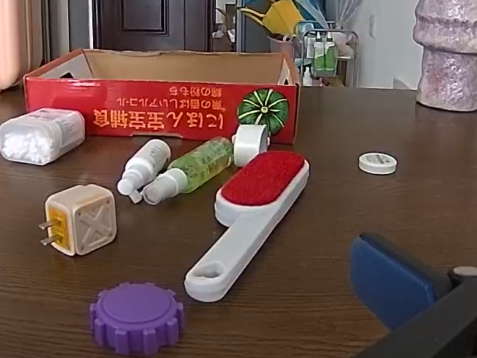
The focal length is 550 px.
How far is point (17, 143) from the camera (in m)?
0.550
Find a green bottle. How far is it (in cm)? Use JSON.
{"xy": [196, 165], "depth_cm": 48.9}
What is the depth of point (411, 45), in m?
1.590
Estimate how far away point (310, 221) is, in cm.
43.3
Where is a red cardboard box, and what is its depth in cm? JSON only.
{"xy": [163, 103], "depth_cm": 62.5}
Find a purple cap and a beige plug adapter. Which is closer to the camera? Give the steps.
Purple cap: pixel (137, 317), depth ~ 28.6 cm
Beige plug adapter: pixel (82, 221), depth ~ 37.7 cm
Depths: 28.6 < 37.7
Closer: purple cap
